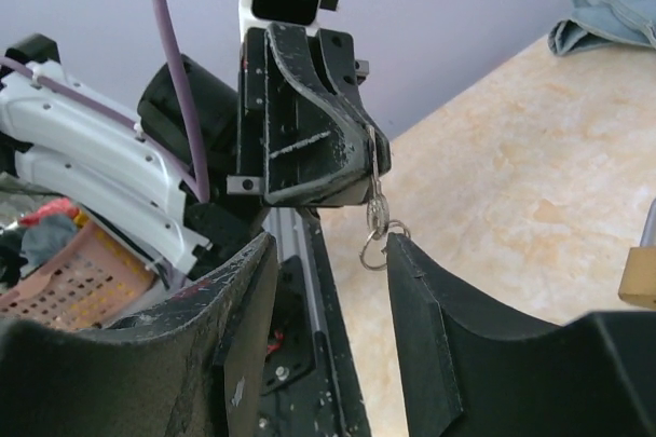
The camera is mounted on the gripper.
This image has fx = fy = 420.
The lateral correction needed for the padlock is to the right.
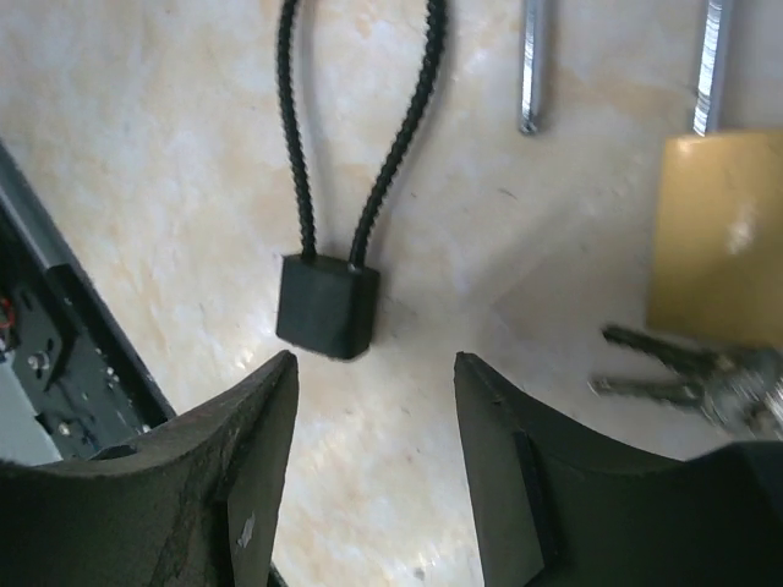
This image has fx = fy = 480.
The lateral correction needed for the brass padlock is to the right.
